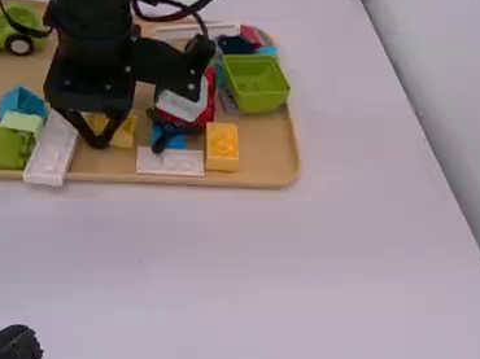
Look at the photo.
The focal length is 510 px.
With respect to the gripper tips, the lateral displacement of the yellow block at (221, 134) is 65 mm to the left.
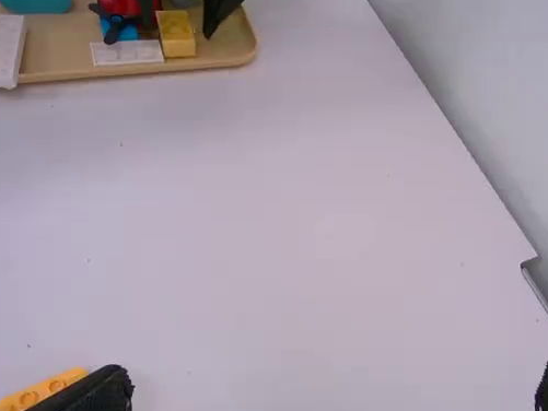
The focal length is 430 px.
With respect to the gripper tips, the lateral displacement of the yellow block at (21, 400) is 192 mm to the left.
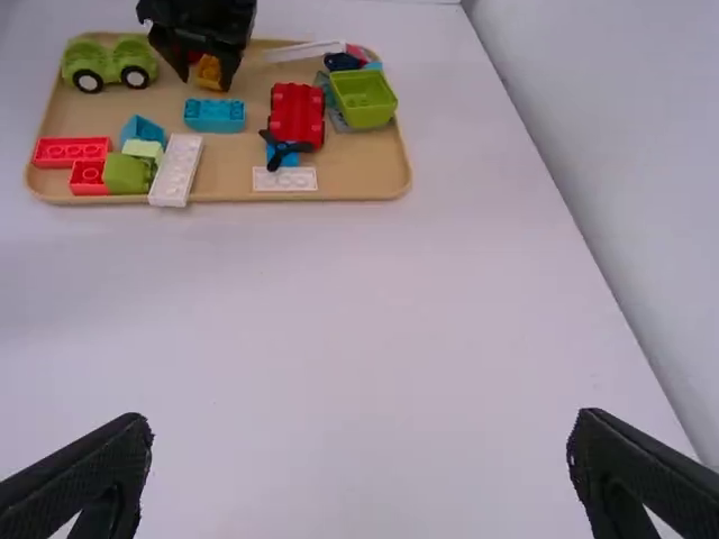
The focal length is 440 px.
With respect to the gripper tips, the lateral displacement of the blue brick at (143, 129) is 223 mm to the left.
